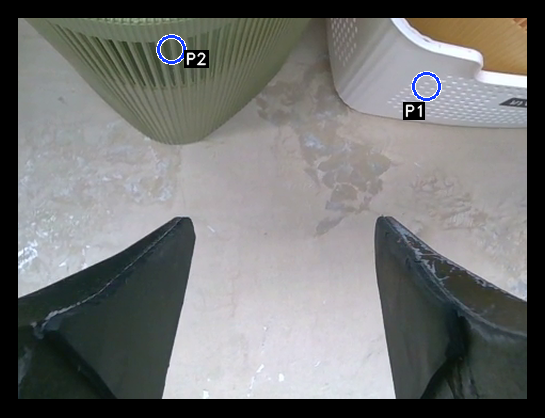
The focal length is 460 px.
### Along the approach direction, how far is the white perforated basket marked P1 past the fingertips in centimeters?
Roughly 22.4 cm ahead of the tips.

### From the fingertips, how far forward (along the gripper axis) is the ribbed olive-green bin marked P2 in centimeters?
Something like 9.3 cm.

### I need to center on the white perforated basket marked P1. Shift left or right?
Right, judging by the image.

